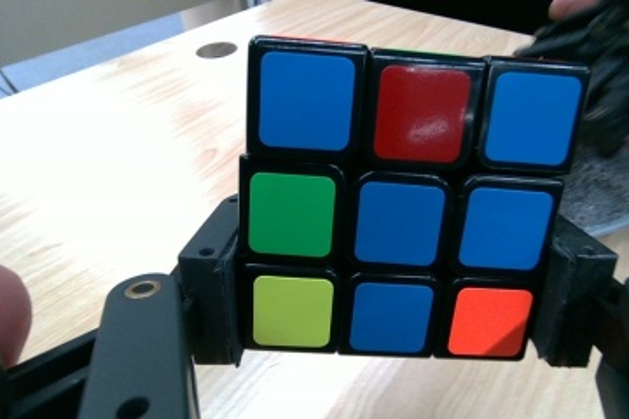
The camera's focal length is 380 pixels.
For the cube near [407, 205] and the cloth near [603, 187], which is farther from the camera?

the cloth

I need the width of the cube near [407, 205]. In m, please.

0.017 m

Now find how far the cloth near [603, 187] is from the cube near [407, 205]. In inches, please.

9.0 in

